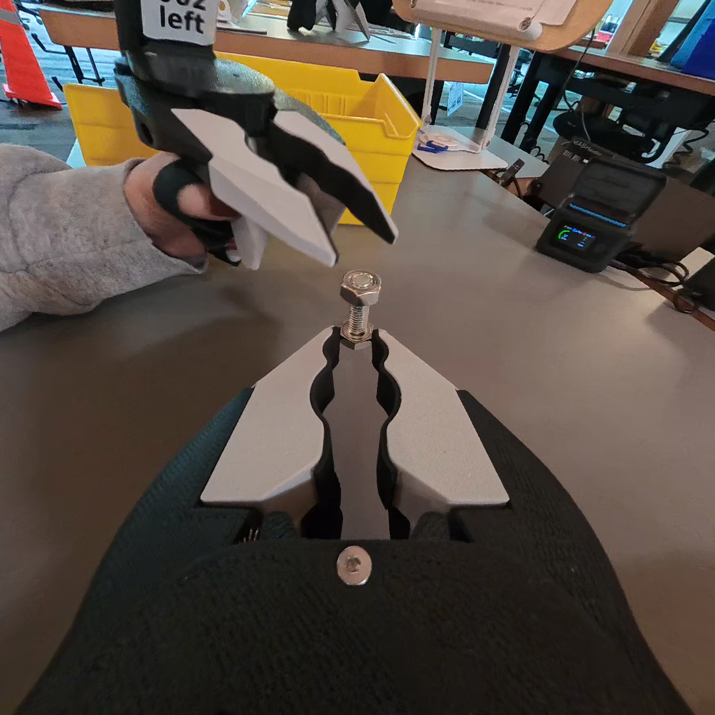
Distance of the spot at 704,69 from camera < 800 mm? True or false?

false

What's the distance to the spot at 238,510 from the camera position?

about 63 mm

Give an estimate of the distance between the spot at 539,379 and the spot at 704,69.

about 1821 mm

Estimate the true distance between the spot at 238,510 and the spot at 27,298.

about 222 mm

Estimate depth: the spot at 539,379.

about 230 mm

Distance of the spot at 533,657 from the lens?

about 41 mm

